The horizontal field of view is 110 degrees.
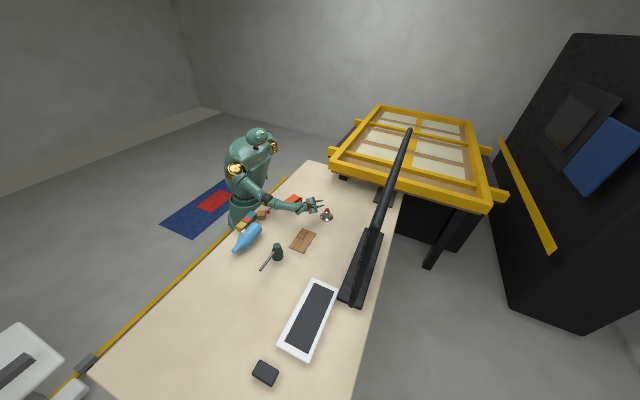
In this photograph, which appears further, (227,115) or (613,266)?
(227,115)

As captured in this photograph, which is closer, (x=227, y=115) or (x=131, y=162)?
(x=131, y=162)

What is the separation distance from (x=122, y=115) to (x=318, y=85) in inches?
141.72

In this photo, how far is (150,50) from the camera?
419.4 cm

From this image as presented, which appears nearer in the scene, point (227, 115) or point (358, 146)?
point (358, 146)

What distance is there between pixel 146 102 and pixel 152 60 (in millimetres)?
780

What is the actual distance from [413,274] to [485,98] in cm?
278.6

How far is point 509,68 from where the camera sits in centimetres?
294.1

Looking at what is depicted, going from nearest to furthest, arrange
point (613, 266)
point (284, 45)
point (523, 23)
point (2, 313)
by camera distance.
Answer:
point (613, 266) < point (2, 313) < point (523, 23) < point (284, 45)

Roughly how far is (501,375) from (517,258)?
3.320 feet

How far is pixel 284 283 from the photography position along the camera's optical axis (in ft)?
4.106

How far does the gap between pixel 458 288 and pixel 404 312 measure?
2.094 feet

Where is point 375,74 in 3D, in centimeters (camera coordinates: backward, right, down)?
(-360.4, 88.5, -200.2)

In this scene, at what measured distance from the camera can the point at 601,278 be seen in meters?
1.529

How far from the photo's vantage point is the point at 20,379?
107.3cm

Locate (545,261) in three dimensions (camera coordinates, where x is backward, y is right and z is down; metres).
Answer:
(-1.755, 1.752, 0.478)

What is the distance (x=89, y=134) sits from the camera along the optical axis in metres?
3.763

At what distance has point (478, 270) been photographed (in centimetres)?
231.2

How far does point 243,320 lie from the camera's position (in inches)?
42.86

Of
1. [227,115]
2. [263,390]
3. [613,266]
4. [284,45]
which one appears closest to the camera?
[263,390]

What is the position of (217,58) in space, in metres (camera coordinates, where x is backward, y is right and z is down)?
(-4.596, -2.085, -2.878)

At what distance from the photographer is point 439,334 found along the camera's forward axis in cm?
180.8

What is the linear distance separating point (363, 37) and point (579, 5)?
7.806 feet
